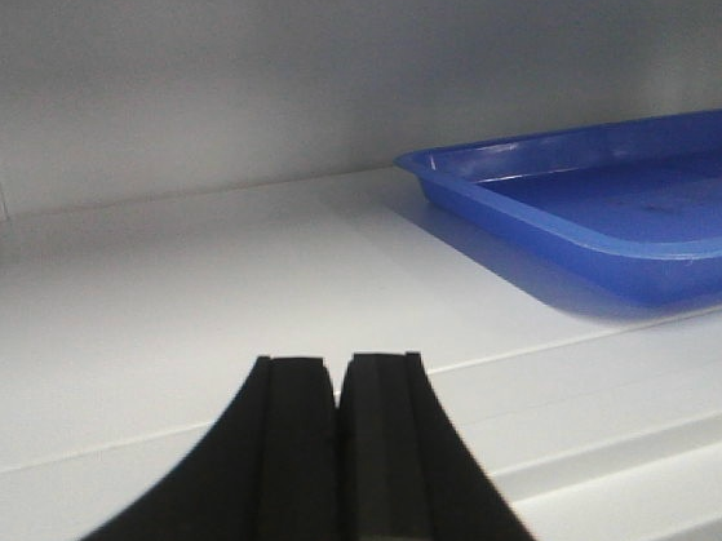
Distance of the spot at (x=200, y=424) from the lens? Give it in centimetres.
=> 21 cm, roughly.
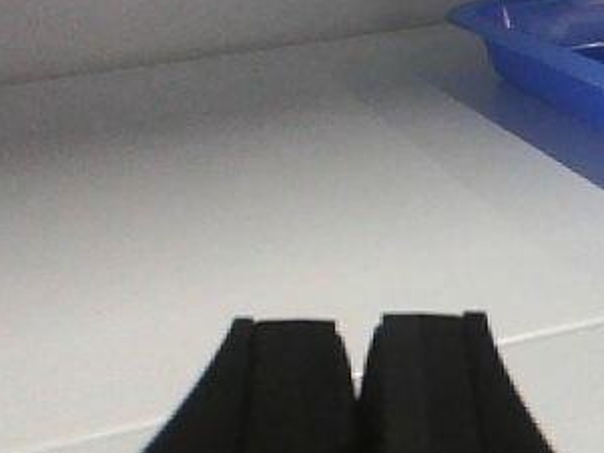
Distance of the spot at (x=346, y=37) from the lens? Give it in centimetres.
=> 57 cm, roughly.
